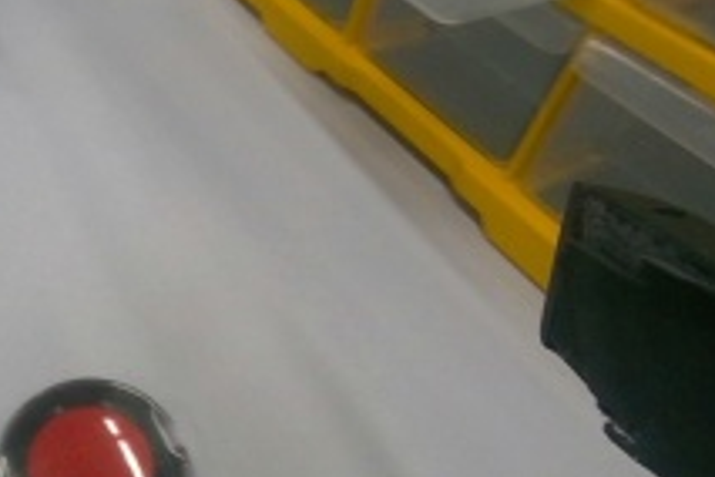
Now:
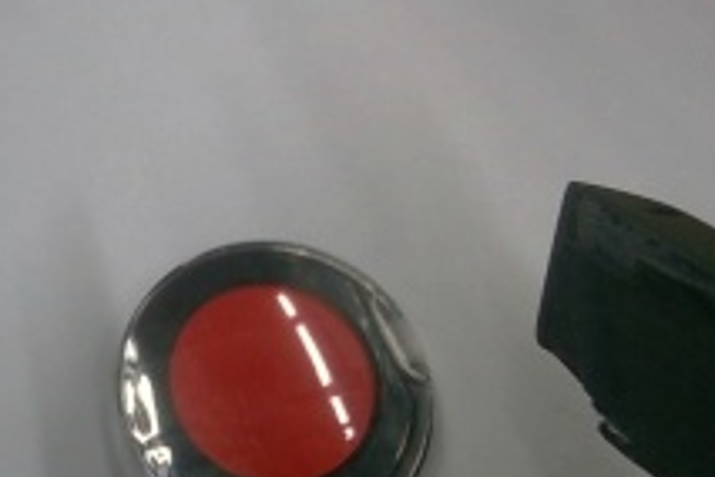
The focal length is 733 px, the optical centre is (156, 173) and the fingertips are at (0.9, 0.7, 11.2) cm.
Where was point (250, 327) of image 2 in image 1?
[77, 433]
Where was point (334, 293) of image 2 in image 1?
[129, 409]
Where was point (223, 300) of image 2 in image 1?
[58, 417]
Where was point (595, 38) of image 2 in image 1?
[304, 240]
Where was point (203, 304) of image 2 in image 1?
[46, 420]
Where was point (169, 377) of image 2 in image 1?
[26, 467]
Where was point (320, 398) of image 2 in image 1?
[121, 472]
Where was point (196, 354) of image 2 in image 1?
[42, 451]
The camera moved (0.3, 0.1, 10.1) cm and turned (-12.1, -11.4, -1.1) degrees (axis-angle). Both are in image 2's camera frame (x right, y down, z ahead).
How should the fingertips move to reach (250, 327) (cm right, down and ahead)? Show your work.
Match in image 1: (77, 433)
Lens distortion: small
Corrected for the turn = (77, 433) rotated by (12.1, 11.4, 1.1) degrees = (221, 268)
Shift in y = 268 - 327 = -59 px
Pixels from centre = 268 - 173 = 95 px
Depth = (focal length · move down - pixels from centre · move ahead) / shift = (733 · 0.1 - 95 · 10.1) / (-59) = (73.3 - 959.5) / (-59) = -886.2 / (-59) = 15.0 cm
Right of the camera = (x - centre x) · depth / focal length = (250 - 156) · 15.0 / 733 = 1.9 cm
Down from the camera = (y - centre y) · depth / focal length = (327 - 173) · 15.0 / 733 = 3.2 cm
From the fingertips = (right, down, depth) - fingertips = (1.9, 3.2, 15.0) - (0.9, 0.7, 11.2) = (1.0, 2.5, 3.8) cm
Between the fingers? no
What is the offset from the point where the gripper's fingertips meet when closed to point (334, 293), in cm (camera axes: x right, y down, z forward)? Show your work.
Match in image 1: (129, 409)
Lens distortion: small
Corrected for the turn = (129, 409) rotated by (12.1, 11.4, 1.1) degrees = (271, 249)
Shift in x = 271 - 334 = -63 px
Pixels from centre = 271 - 156 = 115 px
Depth = (focal length · move right - pixels from centre · move ahead) / shift = (733 · 0.3 - 115 · 10.1) / (-63) = (219.9 - 1161.5) / (-63) = -941.6 / (-63) = 14.9 cm
Right of the camera = (x - centre x) · depth / focal length = (334 - 156) · 14.9 / 733 = 3.6 cm
Down from the camera = (y - centre y) · depth / focal length = (293 - 173) · 14.9 / 733 = 2.4 cm
From the fingertips = (right, down, depth) - fingertips = (3.6, 2.4, 14.9) - (0.9, 0.7, 11.2) = (2.7, 1.7, 3.7) cm
Between the fingers? no
